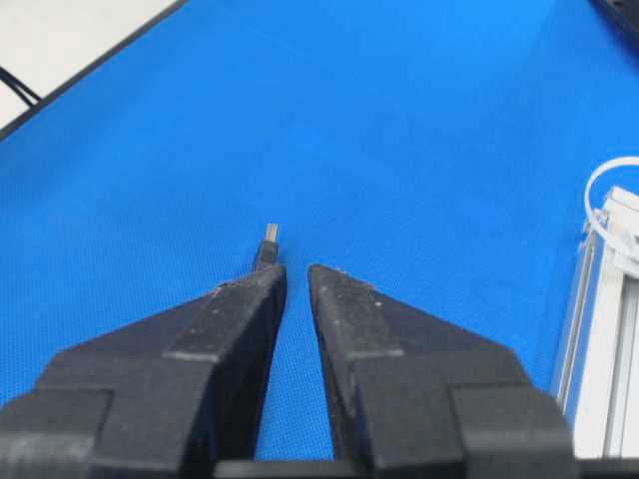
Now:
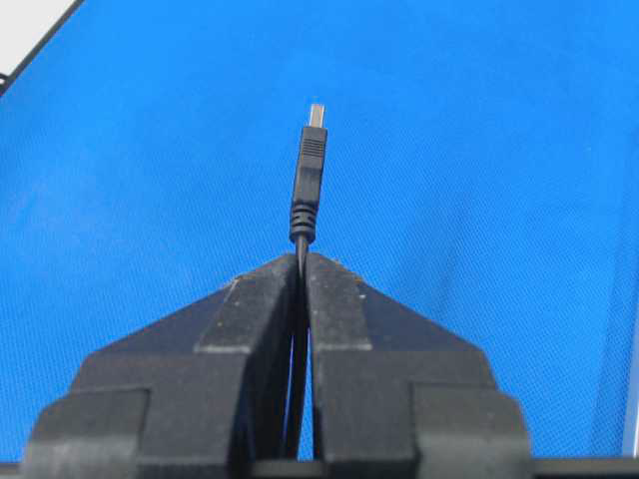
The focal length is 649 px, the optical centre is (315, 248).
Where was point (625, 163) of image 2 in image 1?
[569, 264]
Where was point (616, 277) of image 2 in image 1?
[551, 354]
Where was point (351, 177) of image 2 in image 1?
[339, 231]
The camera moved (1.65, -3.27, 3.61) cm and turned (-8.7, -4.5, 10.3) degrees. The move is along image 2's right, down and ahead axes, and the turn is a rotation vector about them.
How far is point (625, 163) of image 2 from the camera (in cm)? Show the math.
Same point in image 1: (569, 264)
Lens distortion: small
Corrected for the turn = (569, 264) rotated by (8.7, 4.5, -10.3) degrees = (623, 111)
Shift in y = 111 - 163 = -52 px
Pixels from centre = 111 - 248 = -137 px
Depth = (focal length · move down - pixels from centre · move ahead) / shift = (649 · (-3.27) - (-137) · 3.61) / (-52) = (-2122.23 - (-494.57)) / (-52) = -1627.66 / (-52) = 31.3 cm
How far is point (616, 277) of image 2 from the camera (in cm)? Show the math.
Same point in image 1: (551, 354)
Lens distortion: small
Corrected for the turn = (551, 354) rotated by (8.7, 4.5, -10.3) degrees = (615, 207)
Shift in y = 207 - 277 = -70 px
Pixels from centre = 207 - 248 = -41 px
Depth = (focal length · move down - pixels from centre · move ahead) / shift = (649 · (-3.27) - (-41) · 3.61) / (-70) = (-2122.23 - (-148.01)) / (-70) = -1974.22 / (-70) = 28.2 cm
